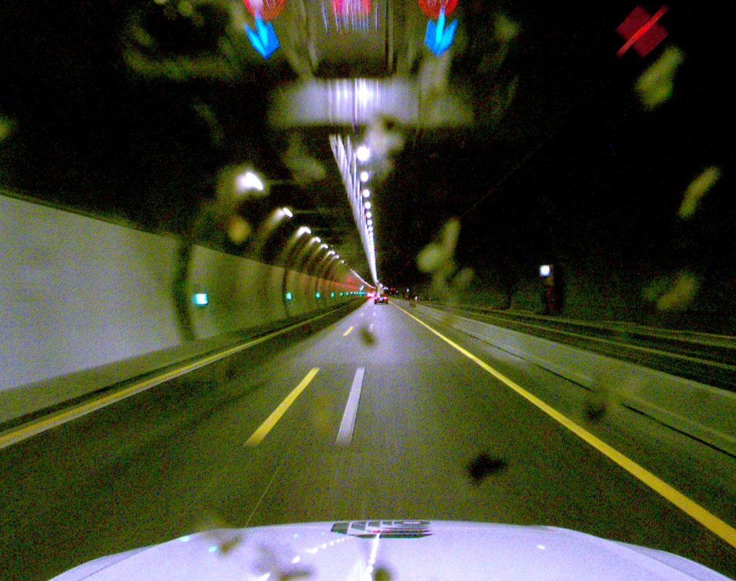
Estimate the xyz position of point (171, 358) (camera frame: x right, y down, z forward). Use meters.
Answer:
(-4.48, 1.51, 13.90)

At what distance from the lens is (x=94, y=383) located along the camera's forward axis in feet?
33.1

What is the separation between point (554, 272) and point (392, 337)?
60.3ft

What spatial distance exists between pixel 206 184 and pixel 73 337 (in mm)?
6881

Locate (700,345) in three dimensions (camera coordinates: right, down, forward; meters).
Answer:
(8.87, 1.45, 16.14)

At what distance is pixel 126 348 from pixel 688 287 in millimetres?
18301

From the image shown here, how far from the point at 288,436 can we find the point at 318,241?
36332 mm

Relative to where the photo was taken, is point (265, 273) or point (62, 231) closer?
point (62, 231)

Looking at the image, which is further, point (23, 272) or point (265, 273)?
point (265, 273)

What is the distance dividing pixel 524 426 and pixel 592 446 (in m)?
0.93

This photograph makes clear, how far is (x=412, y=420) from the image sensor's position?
719cm

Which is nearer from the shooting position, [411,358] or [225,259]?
[411,358]

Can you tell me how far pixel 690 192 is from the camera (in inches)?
742

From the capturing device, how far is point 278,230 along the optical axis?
98.0ft

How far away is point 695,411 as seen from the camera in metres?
6.19

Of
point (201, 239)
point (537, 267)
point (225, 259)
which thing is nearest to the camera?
point (201, 239)

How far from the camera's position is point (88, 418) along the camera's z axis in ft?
24.7

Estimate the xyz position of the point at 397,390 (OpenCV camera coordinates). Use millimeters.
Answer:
(459, 1541, 9486)

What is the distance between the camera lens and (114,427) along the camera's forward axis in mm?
7032

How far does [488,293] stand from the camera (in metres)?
60.1

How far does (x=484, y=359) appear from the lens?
1360cm

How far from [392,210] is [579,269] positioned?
19.2m

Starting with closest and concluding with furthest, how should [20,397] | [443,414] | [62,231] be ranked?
[443,414], [20,397], [62,231]
